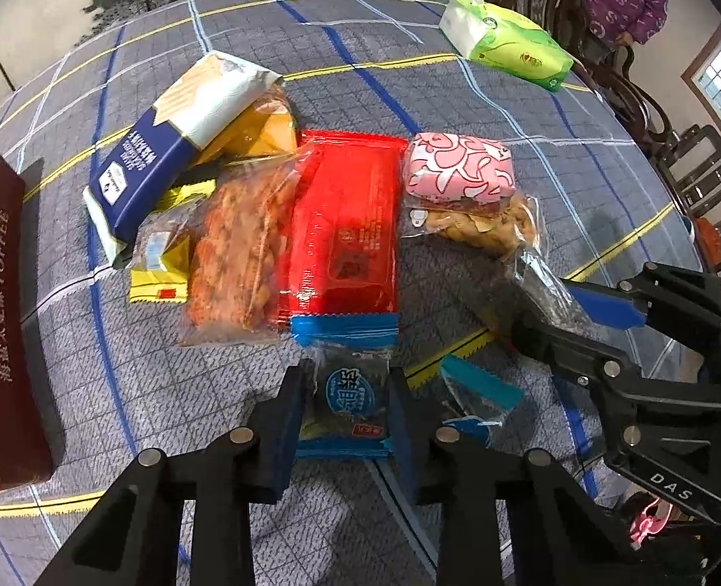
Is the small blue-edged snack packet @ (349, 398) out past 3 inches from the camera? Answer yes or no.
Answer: yes
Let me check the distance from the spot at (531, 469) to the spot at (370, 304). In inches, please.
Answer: 3.4
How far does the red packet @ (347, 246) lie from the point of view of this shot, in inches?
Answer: 5.2
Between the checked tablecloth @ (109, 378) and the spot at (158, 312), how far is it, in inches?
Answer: 1.7
